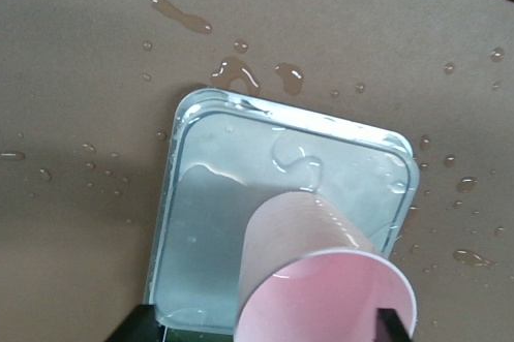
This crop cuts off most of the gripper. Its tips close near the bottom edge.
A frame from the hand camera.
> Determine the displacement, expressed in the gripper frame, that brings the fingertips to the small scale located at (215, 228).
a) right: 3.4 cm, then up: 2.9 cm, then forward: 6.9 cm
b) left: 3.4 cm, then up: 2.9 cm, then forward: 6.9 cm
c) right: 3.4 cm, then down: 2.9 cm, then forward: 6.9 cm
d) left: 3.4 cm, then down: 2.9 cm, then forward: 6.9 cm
b)
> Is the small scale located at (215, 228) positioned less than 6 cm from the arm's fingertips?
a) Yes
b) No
b)
